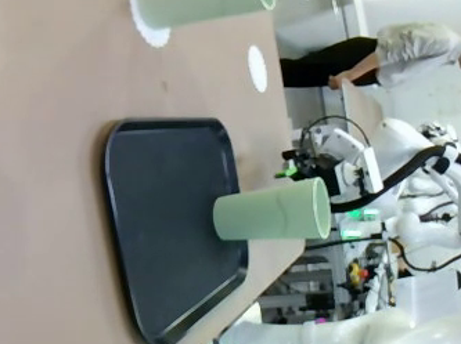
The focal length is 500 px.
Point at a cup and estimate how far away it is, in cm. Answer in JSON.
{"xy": [292, 210], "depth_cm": 68.7}
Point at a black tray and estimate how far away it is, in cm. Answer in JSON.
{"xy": [169, 169], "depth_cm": 63.4}
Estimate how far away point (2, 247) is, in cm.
36.5
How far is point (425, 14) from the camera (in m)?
3.92
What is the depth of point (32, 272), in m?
0.40
